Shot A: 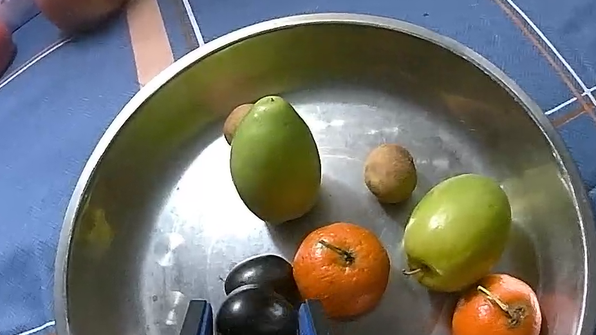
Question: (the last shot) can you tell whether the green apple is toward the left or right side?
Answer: right

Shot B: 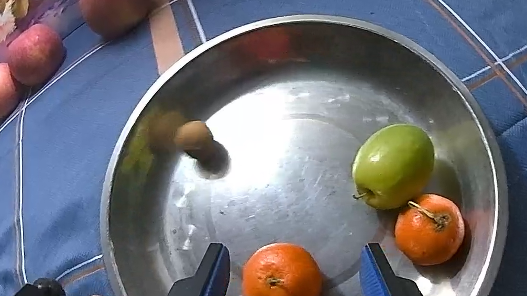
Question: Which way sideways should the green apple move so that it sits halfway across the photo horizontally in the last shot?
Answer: left

